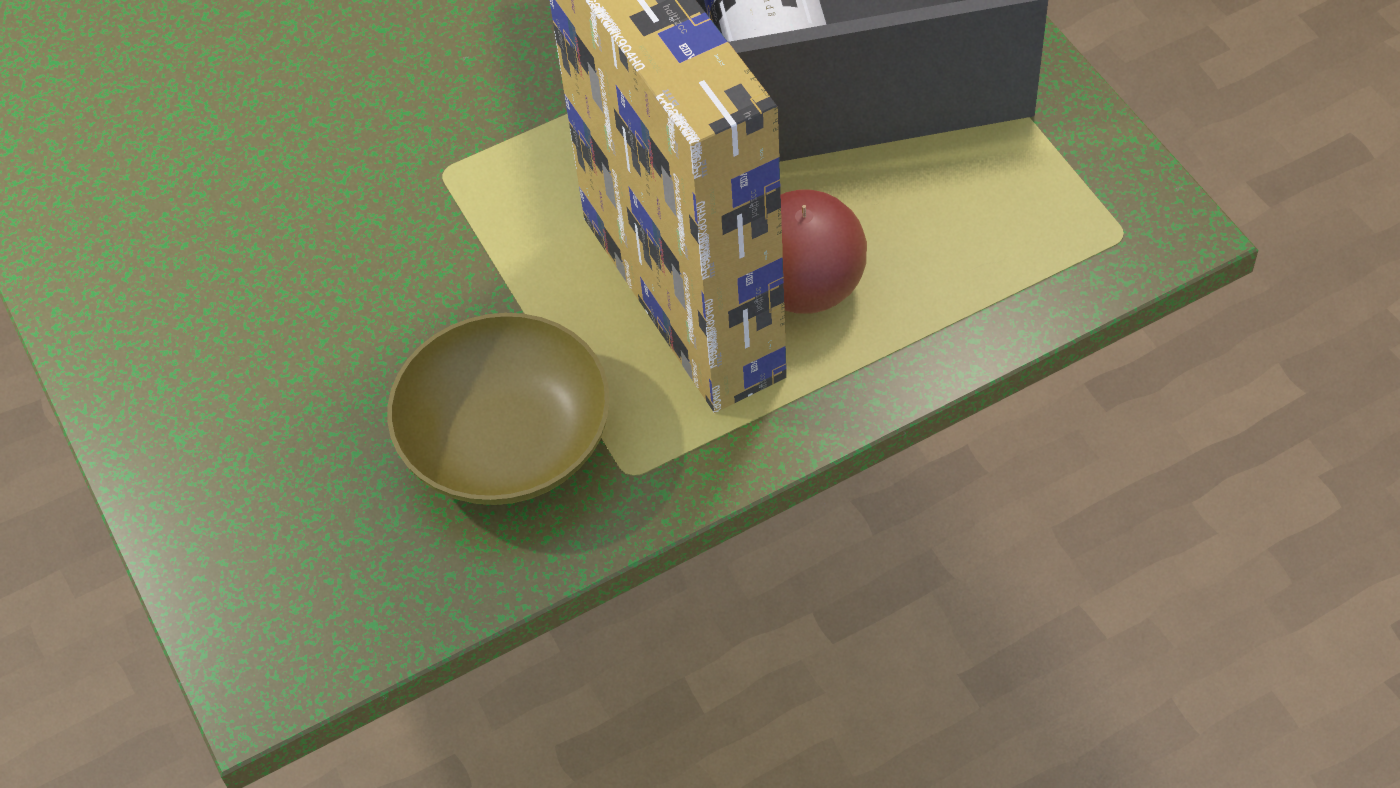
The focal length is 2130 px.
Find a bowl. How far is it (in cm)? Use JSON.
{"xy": [498, 408], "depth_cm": 141.1}
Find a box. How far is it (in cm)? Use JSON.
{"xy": [681, 182], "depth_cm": 122.9}
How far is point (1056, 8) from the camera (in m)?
2.553
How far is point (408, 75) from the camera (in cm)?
158.6
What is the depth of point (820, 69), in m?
1.447
